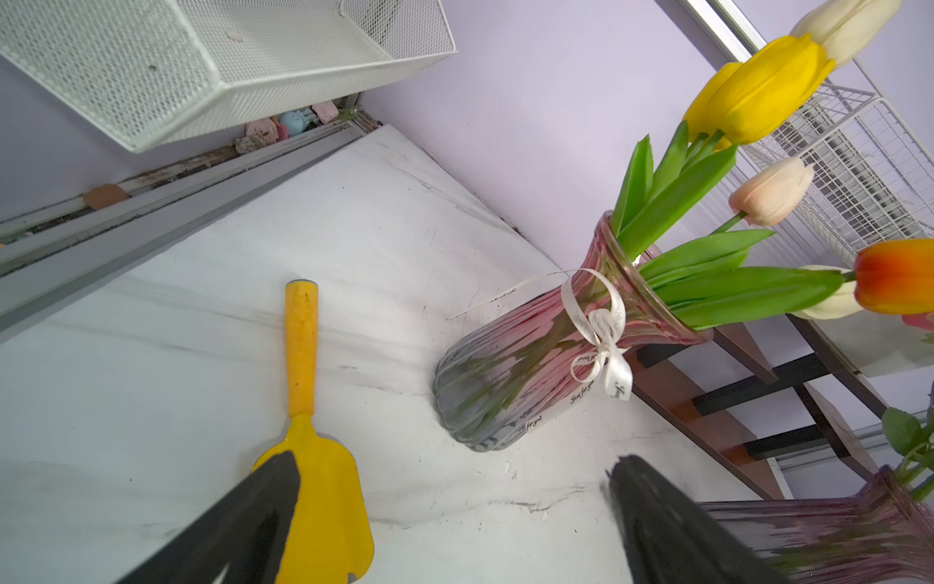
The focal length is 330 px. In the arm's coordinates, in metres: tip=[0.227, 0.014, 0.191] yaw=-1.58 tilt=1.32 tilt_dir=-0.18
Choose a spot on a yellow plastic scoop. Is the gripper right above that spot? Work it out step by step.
Yellow plastic scoop: at (329, 544)
Going straight down, the gripper lands at: (301, 560)
Gap right in the picture ≈ 0.014 m
Gap up in the picture ≈ 0.008 m
Picture right, in the arm's axes = (cos(yaw), sin(yaw)) = (cos(-1.58), sin(-1.58)) = (-0.009, -1.000)
Picture up, in the arm's axes = (-sin(yaw), cos(yaw)) = (1.000, -0.009)
Move = gap right * picture right + gap up * picture up = 0.014 * (-0.009, -1.000) + 0.008 * (1.000, -0.009) = (0.008, -0.014) m
Target = tip + move = (0.227, 0.014) + (0.008, -0.014) = (0.235, 0.000) m
Distance to move = sqrt(0.008^2 + (-0.014)^2) = 0.016 m
Lined up (within 0.02 m)? 0.016 < 0.02, so yes
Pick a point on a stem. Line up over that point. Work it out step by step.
Stem: at (737, 217)
Going straight down, the gripper lands at: (301, 560)
Gap right in the picture ≈ 0.184 m
Gap up in the picture ≈ 0.171 m
Picture right, in the arm's axes = (cos(yaw), sin(yaw)) = (cos(-1.58), sin(-1.58)) = (-0.009, -1.000)
Picture up, in the arm's axes = (-sin(yaw), cos(yaw)) = (1.000, -0.009)
Move = gap right * picture right + gap up * picture up = 0.184 * (-0.009, -1.000) + 0.171 * (1.000, -0.009) = (0.169, -0.186) m
Target = tip + move = (0.227, 0.014) + (0.169, -0.186) = (0.396, -0.172) m
Distance to move = sqrt(0.169^2 + (-0.186)^2) = 0.251 m
Already lined up (within 0.02 m)? 0.251 >= 0.02, so no
